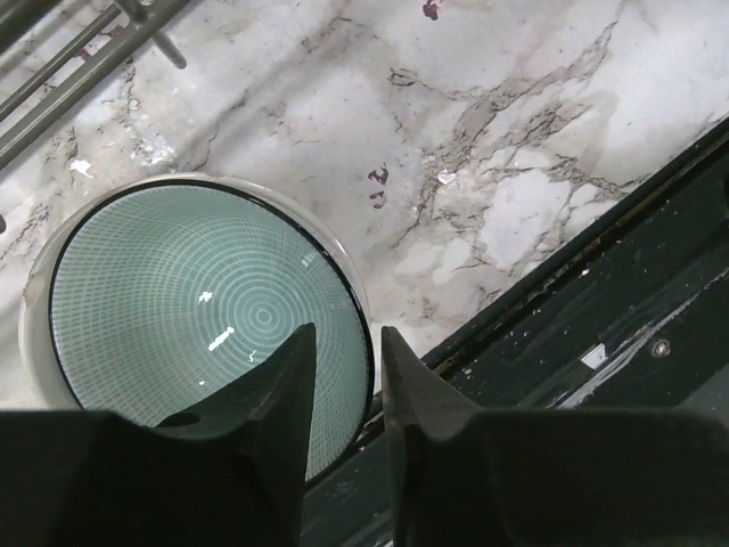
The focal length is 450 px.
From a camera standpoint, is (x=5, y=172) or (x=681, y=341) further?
(x=681, y=341)

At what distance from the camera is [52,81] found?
0.598 ft

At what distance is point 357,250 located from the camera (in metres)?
0.225

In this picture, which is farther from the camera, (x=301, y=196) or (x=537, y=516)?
(x=301, y=196)

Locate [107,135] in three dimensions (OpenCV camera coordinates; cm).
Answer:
(-11.2, -6.2, 19.1)

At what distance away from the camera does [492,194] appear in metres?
0.232

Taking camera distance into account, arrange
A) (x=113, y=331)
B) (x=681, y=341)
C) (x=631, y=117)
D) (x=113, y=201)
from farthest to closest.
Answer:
(x=681, y=341) > (x=631, y=117) > (x=113, y=331) > (x=113, y=201)

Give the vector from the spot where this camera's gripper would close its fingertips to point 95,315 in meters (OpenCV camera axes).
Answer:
(-0.087, -0.006, 0.003)

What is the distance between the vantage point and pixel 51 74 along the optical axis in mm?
180

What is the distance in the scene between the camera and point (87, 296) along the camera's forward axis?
0.149 meters

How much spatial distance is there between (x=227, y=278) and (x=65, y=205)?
0.092m

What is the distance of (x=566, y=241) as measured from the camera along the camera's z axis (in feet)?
0.811

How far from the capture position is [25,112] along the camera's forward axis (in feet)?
0.599

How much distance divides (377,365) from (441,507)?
19.4 cm

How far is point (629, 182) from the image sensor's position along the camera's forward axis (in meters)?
0.246

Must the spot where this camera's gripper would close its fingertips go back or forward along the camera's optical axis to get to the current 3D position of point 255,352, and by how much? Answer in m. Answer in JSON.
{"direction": "forward", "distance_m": 0.022}

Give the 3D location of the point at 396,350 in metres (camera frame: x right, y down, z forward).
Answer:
(0.008, 0.019, 0.117)

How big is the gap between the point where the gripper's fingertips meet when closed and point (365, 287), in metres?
0.083

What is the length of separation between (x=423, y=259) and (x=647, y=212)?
13.6 centimetres

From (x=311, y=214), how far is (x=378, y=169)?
0.130 ft

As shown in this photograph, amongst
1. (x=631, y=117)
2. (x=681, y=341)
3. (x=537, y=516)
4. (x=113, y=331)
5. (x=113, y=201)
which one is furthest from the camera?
(x=681, y=341)

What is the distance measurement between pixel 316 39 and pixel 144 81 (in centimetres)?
7.6

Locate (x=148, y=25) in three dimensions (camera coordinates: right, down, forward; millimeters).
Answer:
(-91, -105, 184)

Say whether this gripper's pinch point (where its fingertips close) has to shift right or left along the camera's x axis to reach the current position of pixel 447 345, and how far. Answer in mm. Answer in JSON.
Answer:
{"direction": "right", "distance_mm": 51}

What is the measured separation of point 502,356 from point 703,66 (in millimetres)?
190

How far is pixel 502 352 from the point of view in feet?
0.843
